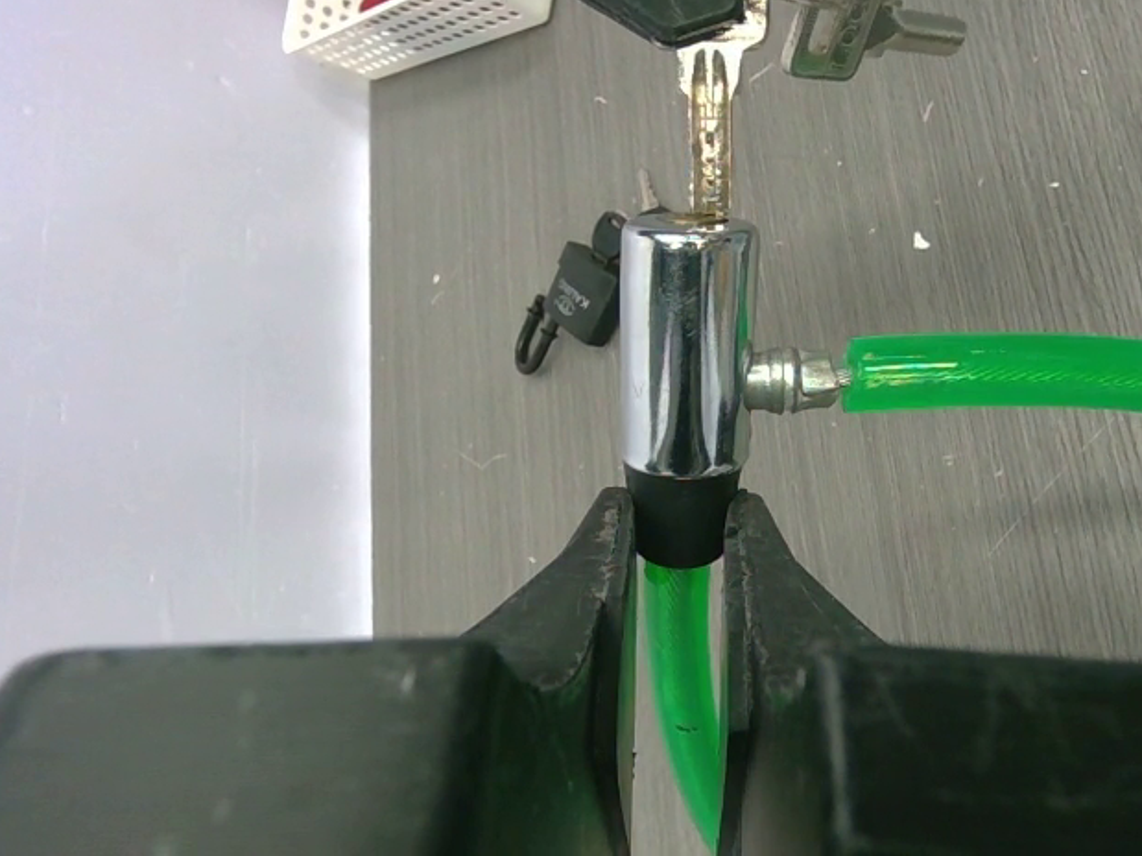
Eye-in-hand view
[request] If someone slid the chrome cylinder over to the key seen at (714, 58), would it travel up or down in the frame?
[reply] up
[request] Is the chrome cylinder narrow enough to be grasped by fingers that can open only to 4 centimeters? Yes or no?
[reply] yes
